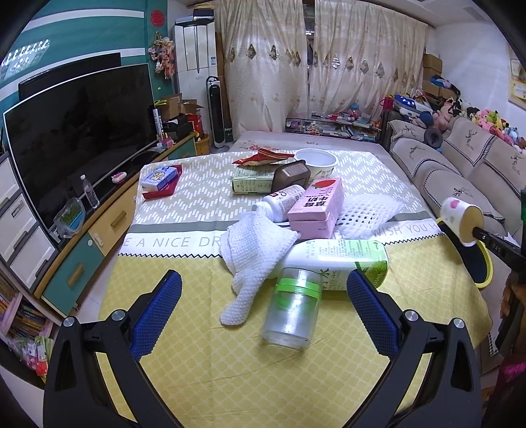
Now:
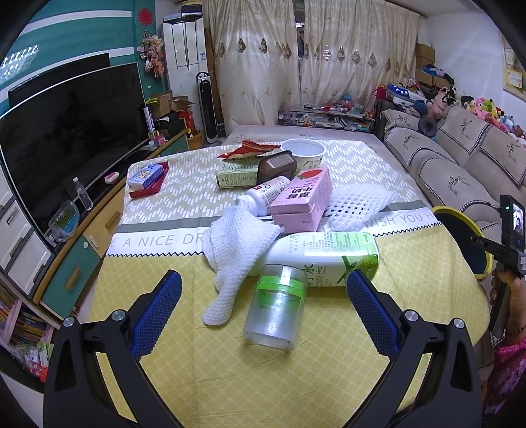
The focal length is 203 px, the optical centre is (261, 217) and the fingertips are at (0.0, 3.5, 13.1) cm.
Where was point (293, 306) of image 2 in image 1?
[309, 307]
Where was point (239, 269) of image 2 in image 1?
[260, 272]
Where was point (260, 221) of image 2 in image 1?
[278, 226]
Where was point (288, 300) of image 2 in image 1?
[304, 302]
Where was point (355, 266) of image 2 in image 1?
[366, 271]
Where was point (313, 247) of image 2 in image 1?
[329, 252]
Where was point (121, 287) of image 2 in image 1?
[135, 286]
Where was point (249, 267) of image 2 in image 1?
[269, 270]
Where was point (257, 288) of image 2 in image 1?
[276, 290]
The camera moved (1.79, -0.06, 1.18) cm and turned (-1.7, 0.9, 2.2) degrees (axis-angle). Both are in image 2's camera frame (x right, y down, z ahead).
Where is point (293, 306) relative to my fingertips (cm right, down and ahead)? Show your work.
In image 1: (309, 307)
Lens distortion: too large to triangulate
Estimated depth ≈ 15.5 cm
Right of the camera ≈ 2.7 cm
Down from the camera ≈ 7.4 cm
From the fingertips = (right, down, depth) - fingertips = (2.7, 7.4, 15.5) - (0.0, 3.5, 13.1) = (2.7, 3.9, 2.4) cm
Would the fingertips close on that exact spot? no
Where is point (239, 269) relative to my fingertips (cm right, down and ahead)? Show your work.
In image 1: (260, 272)
Lens distortion: small
Without the rotation = (260, 272) rotated by (1.7, -0.9, -2.2) degrees = (259, 266)
Parallax in x = 259 - 239 = 20 px
Pixels from centre = 259 - 261 = -2 px
Depth = (focal length · move right - pixels from centre · move ahead) / parallax = (203 · 1.79 - (-2) · 1.18) / 20 = (363.37 - (-2.36)) / 20 = 365.73 / 20 = 18.3 cm
Right of the camera = (x - centre x) · depth / focal length = (239 - 261) · 18.3 / 203 = -2.0 cm
Down from the camera = (y - centre y) · depth / focal length = (269 - 217) · 18.3 / 203 = 4.7 cm
From the fingertips = (right, down, depth) - fingertips = (-2.0, 4.7, 18.3) - (0.0, 3.5, 13.1) = (-2.0, 1.2, 5.2) cm
Would the fingertips close on that exact spot? no
